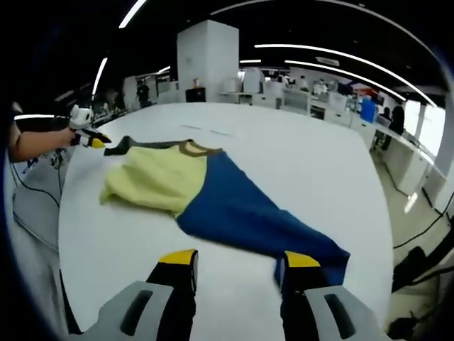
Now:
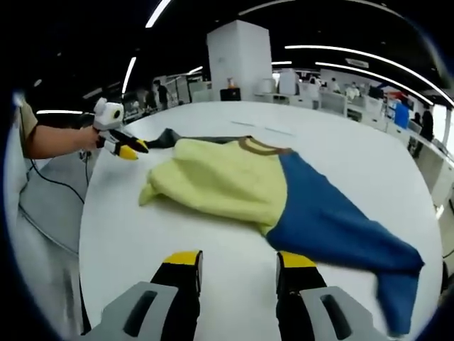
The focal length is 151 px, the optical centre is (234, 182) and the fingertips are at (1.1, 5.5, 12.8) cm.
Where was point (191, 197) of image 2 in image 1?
[132, 194]
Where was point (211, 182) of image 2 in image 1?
[146, 183]
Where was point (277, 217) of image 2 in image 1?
[183, 206]
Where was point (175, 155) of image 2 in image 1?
[124, 163]
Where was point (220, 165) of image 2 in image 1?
[155, 169]
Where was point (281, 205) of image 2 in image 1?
[191, 197]
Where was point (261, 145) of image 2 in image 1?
[197, 147]
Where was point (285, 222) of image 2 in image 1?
[192, 210]
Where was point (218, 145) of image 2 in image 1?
[161, 150]
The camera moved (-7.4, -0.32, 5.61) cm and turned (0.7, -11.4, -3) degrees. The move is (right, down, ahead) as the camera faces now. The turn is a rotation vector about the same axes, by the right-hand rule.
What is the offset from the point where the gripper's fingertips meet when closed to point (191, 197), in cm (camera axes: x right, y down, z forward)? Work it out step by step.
Match in image 1: (132, 194)
Lens distortion: too large to triangulate
Depth ≈ 18.3 cm
Right of the camera ≈ -5.5 cm
Down from the camera ≈ 1.9 cm
Offset = (right, down, depth) − fingertips = (-5.5, 1.9, 18.3) − (1.1, 5.5, 12.8) = (-6.6, -3.6, 5.5) cm
Between the fingers? no
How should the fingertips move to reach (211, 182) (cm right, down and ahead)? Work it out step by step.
Match in image 1: (146, 183)
Lens distortion: too large to triangulate
Depth ≈ 19.4 cm
Right of the camera = (x − centre x) × depth / focal length = (211 − 234) × 19.4 / 151 = -3.0 cm
Down from the camera = (y − centre y) × depth / focal length = (182 − 182) × 19.4 / 151 = 0.0 cm
Offset = (right, down, depth) − fingertips = (-3.0, 0.0, 19.4) − (1.1, 5.5, 12.8) = (-4.1, -5.5, 6.6) cm
Between the fingers? no
